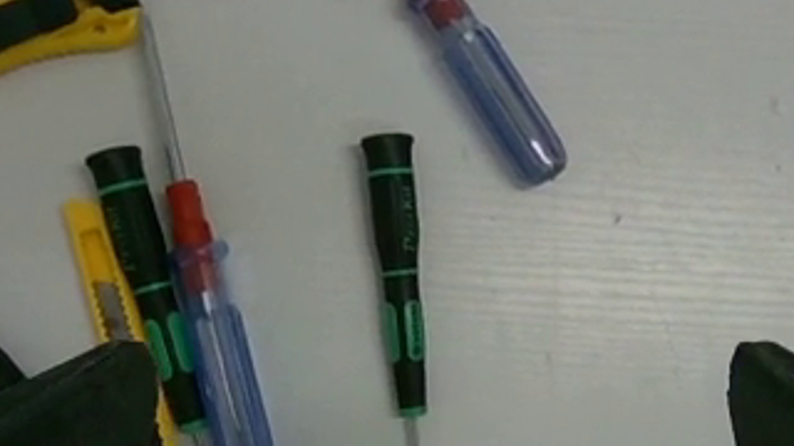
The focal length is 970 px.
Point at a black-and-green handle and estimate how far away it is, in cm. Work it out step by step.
Position in the image: (115, 167)
Opposite edges: (110, 150), (203, 428)
Size in pixels = √((203 - 110)² + (428 - 150)²) = 293 px
Actual size ≈ 9.5 cm
Distance = focal length · actual size / size in pixels = 970 · 9.5 / 293 = 31.5 cm
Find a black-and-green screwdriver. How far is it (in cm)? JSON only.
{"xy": [390, 174], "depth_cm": 32.7}
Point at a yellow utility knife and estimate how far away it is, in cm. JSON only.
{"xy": [78, 8], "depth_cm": 31.9}
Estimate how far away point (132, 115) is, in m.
0.329
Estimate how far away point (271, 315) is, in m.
0.330
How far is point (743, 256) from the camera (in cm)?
36.0
